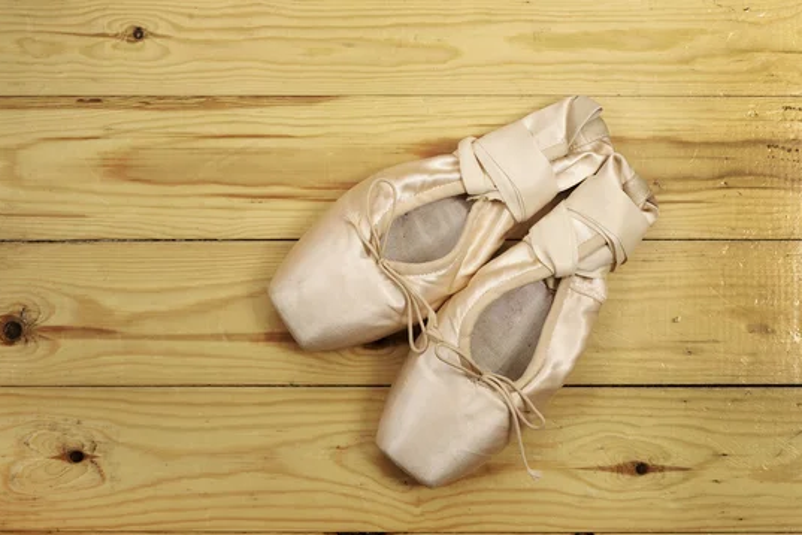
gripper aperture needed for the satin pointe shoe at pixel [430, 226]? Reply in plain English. I'd put it at 3.3 in.
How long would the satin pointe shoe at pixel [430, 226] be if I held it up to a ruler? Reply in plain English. I'd guess 9.1 in.
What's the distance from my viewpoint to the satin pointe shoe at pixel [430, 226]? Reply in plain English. Its depth is about 32.1 in.
